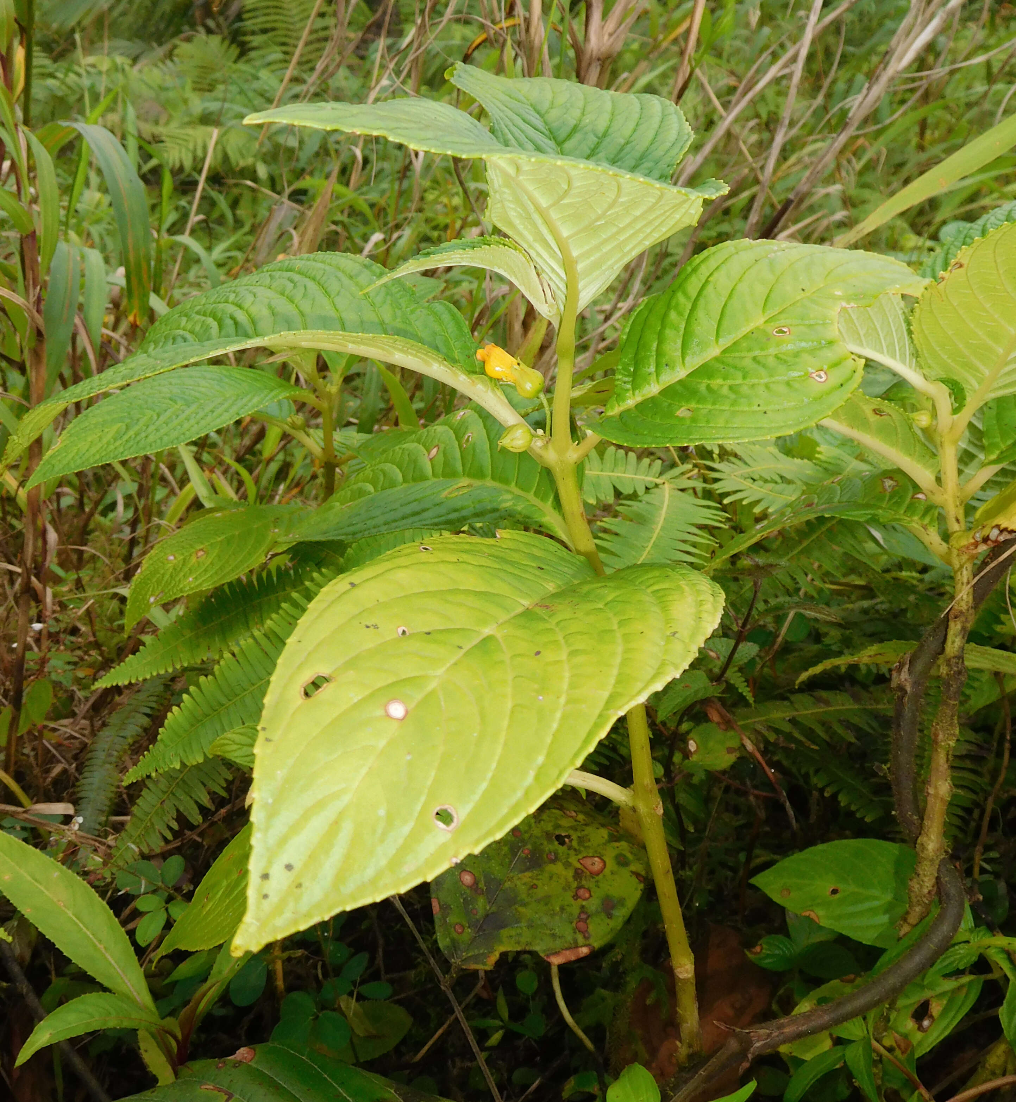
<question>Given the pale yellow-green leaf seen at column 445, row 711 and the dark green leaf seen at column 158, row 412, return the one farther from the camera.</question>
<answer>dark green leaf</answer>
<question>Depth comparison between the spot at column 382, row 776 and the large green leaf seen at column 295, row 323: which is farther?</question>
<answer>large green leaf seen at column 295, row 323</answer>
<question>Estimate the true distance between the dark green leaf seen at column 158, row 412 and the large green leaf seen at column 295, row 323. (in inches)</question>
<answer>2.6</answer>
<question>Between the spotted dead leaf seen at column 541, row 888 and the spot at column 997, row 330, what's closest to the camera?</question>
<answer>spot at column 997, row 330</answer>
<question>Tell me how far into the scene the spot at column 982, row 363 sits, measured from the camera. (in inches)</question>
<answer>17.0</answer>
